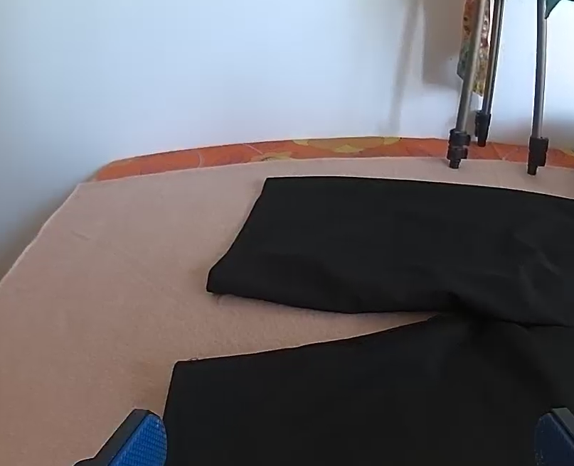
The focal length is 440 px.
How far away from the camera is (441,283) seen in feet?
1.007

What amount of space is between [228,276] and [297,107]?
13.60 inches

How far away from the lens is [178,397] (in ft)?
0.853

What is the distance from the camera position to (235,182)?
544 mm

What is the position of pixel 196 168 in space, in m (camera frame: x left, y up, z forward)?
(0.126, 0.090, 0.597)

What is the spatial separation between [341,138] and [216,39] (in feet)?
0.773

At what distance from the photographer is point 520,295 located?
29.0cm

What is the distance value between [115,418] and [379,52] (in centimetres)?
53.5

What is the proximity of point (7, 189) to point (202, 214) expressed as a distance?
1.861 ft

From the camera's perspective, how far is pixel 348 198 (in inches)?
18.11

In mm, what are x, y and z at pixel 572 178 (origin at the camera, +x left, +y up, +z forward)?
(-376, 84, 494)

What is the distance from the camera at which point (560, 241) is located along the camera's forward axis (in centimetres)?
35.8

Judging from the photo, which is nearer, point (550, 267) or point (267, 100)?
point (550, 267)

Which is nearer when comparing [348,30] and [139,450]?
[139,450]

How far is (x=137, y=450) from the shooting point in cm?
9.3

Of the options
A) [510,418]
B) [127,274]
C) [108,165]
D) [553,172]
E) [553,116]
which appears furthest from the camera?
[108,165]

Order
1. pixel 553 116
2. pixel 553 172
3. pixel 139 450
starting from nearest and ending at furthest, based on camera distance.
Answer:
1. pixel 139 450
2. pixel 553 172
3. pixel 553 116

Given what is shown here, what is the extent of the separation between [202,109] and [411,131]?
314 mm

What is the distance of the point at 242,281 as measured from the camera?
0.360m

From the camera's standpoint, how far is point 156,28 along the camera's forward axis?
0.577 m

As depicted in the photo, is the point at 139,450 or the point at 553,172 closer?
the point at 139,450

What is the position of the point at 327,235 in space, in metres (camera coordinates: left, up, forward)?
(-0.037, -0.002, 0.405)

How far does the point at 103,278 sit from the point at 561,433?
16.63 inches
